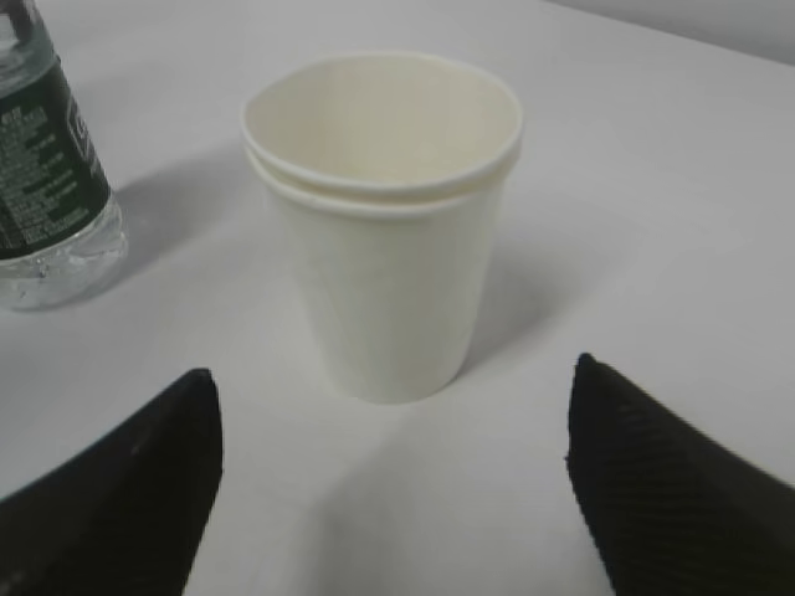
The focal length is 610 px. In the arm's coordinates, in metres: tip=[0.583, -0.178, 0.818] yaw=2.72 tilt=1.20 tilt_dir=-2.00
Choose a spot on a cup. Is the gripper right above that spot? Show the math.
Cup: at (391, 247)
Where the gripper would land: (388, 528)
Gap right in the image ≈ -0.001 m
Gap up in the image ≈ 0.036 m
Image right, in the arm's axes = (cos(yaw), sin(yaw)) = (cos(2.72), sin(2.72)) = (-0.912, 0.409)
Image up, in the arm's axes = (-sin(yaw), cos(yaw)) = (-0.409, -0.912)
Move = gap right × image right + gap up × image up = -0.001 × (-0.912, 0.409) + 0.036 × (-0.409, -0.912) = (-0.014, -0.033) m
Target = tip + move = (0.583, -0.178) + (-0.014, -0.033) = (0.569, -0.211) m
Distance to move = √((-0.014)² + (-0.033)²) = 0.036 m
Lined up (within 0.02 m)? 0.036 ≥ 0.02, so no
